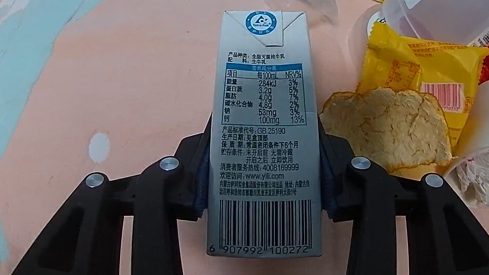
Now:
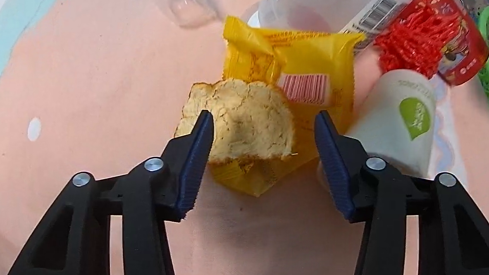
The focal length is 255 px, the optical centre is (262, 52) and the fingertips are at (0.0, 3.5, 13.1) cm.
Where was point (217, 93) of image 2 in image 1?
[363, 103]
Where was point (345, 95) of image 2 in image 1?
[472, 103]
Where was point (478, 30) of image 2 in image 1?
out of view
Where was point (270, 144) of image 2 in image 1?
[413, 151]
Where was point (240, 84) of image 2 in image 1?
[388, 93]
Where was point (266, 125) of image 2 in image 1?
[408, 133]
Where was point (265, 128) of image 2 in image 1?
[407, 136]
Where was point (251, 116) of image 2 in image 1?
[392, 125]
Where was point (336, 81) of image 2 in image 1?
[469, 90]
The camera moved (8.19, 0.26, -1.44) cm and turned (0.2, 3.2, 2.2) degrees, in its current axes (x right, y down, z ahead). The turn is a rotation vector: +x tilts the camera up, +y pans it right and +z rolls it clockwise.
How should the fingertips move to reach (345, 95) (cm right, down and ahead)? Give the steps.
Match in image 1: (472, 103)
Lens distortion: too large to triangulate
Depth ≈ 14.3 cm
Right of the camera ≈ 4.9 cm
Down from the camera ≈ 2.6 cm
Offset = (right, down, depth) − fingertips = (4.9, 2.6, 14.3) − (0.0, 3.5, 13.1) = (4.9, -0.9, 1.2) cm
Would closing now pinch that exact spot? maybe
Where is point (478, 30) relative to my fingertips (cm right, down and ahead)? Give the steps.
Match in image 1: out of view, so can't triangulate
Depth ≈ 17.4 cm
Right of the camera ≈ 20.3 cm
Down from the camera ≈ -2.1 cm
Offset = (right, down, depth) − fingertips = (20.3, -2.1, 17.4) − (0.0, 3.5, 13.1) = (20.3, -5.6, 4.3) cm
Would closing now pinch that exact spot? no
